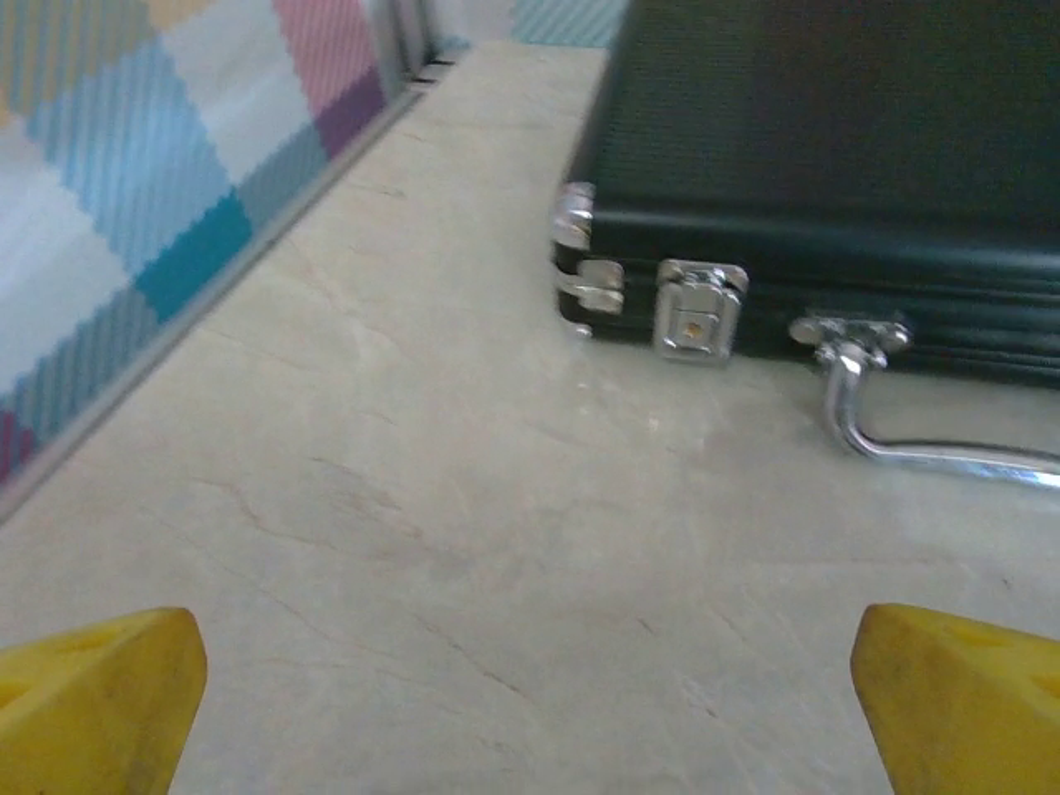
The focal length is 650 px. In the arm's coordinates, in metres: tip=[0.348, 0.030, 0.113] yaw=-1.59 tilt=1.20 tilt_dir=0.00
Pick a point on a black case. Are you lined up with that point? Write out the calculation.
Black case: at (828, 149)
Where the gripper would land if lowered vertically: (546, 793)
Offset right in the image ≈ 0.102 m
Offset up in the image ≈ 0.168 m
Image right, in the arm's axes = (cos(yaw), sin(yaw)) = (cos(-1.59), sin(-1.59)) = (-0.019, -1.000)
Image up, in the arm's axes = (-sin(yaw), cos(yaw)) = (1.000, -0.019)
Move = offset right · image right + offset up · image up = 0.102 · (-0.019, -1.000) + 0.168 · (1.000, -0.019) = (0.166, -0.105) m
Target = tip + move = (0.348, 0.030) + (0.166, -0.105) = (0.514, -0.075) m
Length of the move = √(0.166² + (-0.105)²) = 0.196 m
Lined up (within 0.02 m)? 0.196 ≥ 0.02, so no
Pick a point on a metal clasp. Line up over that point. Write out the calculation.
Metal clasp: at (694, 315)
Where the gripper would land if lowered vertically: (546, 793)
Offset right in the image ≈ 0.055 m
Offset up in the image ≈ 0.131 m
Image right, in the arm's axes = (cos(yaw), sin(yaw)) = (cos(-1.59), sin(-1.59)) = (-0.019, -1.000)
Image up, in the arm's axes = (-sin(yaw), cos(yaw)) = (1.000, -0.019)
Move = offset right · image right + offset up · image up = 0.055 · (-0.019, -1.000) + 0.131 · (1.000, -0.019) = (0.130, -0.057) m
Target = tip + move = (0.348, 0.030) + (0.130, -0.057) = (0.478, -0.027) m
Length of the move = √(0.130² + (-0.057)²) = 0.142 m
Lined up to begin with (within 0.02 m)? 0.142 ≥ 0.02, so no
